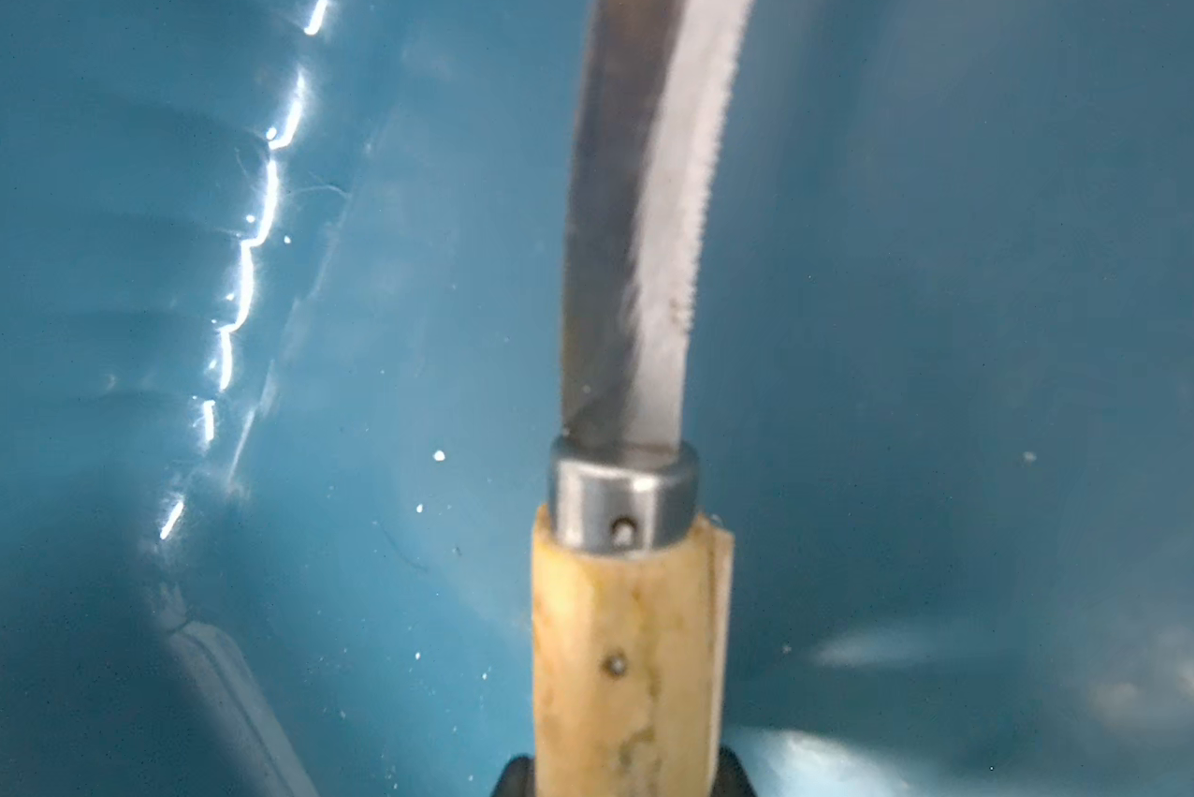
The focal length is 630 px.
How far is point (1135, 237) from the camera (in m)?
0.07
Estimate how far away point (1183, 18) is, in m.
0.07
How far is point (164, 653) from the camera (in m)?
0.17
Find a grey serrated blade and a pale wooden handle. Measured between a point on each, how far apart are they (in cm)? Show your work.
Grey serrated blade: at (616, 333), depth ~ 6.4 cm
Pale wooden handle: at (629, 619), depth ~ 6.5 cm
Difference in the image plane ~ 2.7 cm
Depth difference = 6.5 - 6.4 = 0.1 cm
Total distance = sqrt(difference in the image plane**2 + depth difference**2) = sqrt(2.7**2 + 0.1**2) = 2.7 cm
